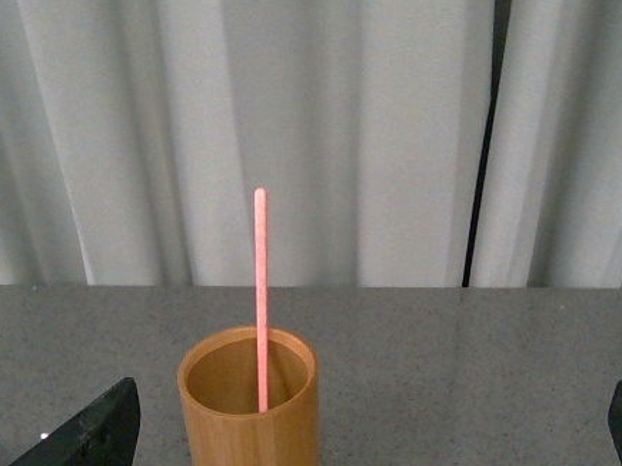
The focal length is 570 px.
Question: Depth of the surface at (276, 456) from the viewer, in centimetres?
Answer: About 31.0 centimetres from the camera.

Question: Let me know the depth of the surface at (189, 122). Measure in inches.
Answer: Its depth is about 22.4 inches.

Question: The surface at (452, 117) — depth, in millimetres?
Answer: The surface at (452, 117) sits about 550 millimetres away.

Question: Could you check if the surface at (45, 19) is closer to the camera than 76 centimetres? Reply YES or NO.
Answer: YES

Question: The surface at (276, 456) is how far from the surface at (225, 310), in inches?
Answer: Roughly 12.1 inches in a straight line.

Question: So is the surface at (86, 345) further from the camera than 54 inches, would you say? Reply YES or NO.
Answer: NO

